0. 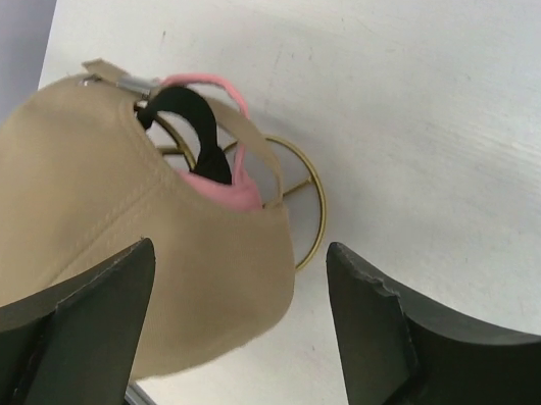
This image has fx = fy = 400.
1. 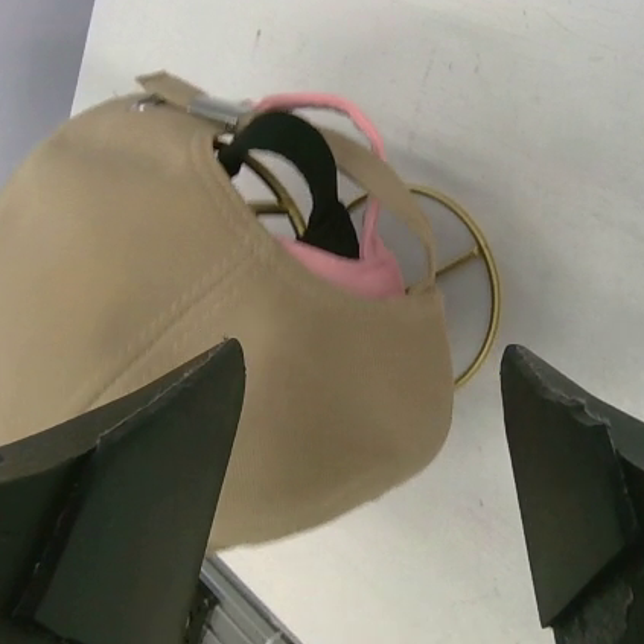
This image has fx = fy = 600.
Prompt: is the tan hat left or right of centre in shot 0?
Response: Left.

